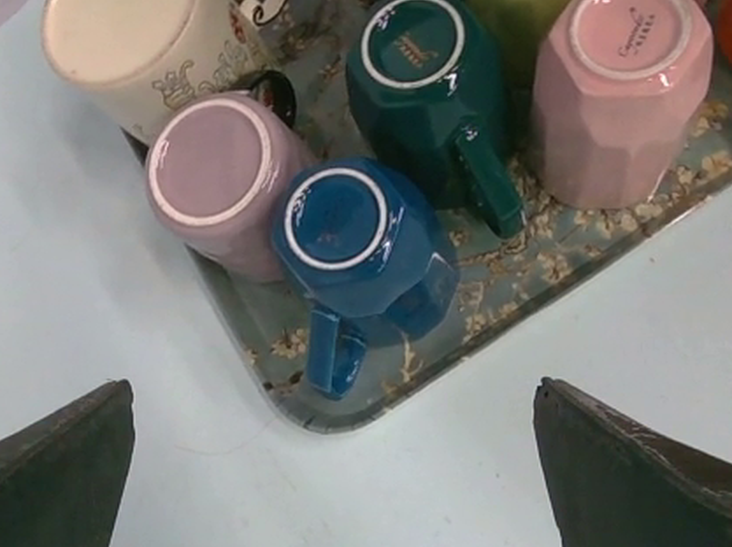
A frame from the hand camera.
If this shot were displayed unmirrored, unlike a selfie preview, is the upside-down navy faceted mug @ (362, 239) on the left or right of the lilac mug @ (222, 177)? right
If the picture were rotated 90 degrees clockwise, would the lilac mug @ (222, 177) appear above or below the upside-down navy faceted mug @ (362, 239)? above
